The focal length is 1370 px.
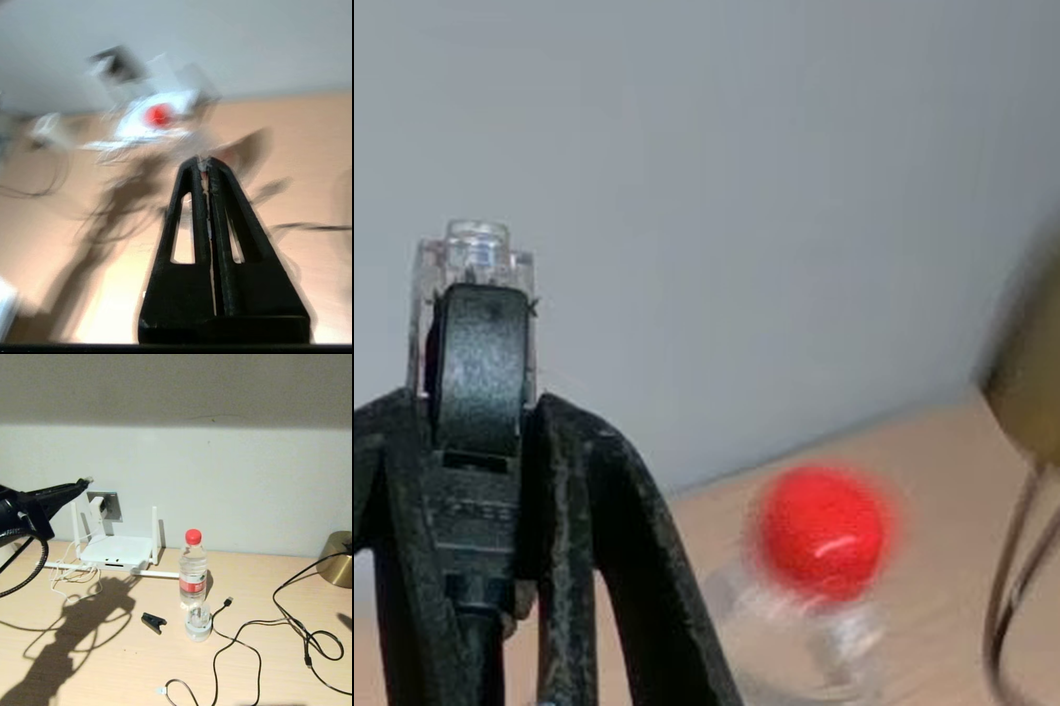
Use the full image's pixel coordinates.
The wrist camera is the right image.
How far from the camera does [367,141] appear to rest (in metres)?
0.427

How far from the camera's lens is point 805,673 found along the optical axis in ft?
1.207

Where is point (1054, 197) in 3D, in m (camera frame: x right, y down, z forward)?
(0.151, -0.069, 0.695)

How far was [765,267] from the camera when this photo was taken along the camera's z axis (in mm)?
582

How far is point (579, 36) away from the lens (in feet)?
1.532

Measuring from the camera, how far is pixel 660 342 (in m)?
0.559

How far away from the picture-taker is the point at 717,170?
0.538 metres

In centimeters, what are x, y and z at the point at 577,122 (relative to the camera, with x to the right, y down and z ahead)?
(-4.7, -7.9, 48.2)

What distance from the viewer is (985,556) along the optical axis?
0.682 meters

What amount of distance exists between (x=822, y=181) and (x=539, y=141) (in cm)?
14.7

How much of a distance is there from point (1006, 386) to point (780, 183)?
24.1 centimetres

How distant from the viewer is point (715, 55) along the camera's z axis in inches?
20.17

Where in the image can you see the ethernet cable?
[472, 338]
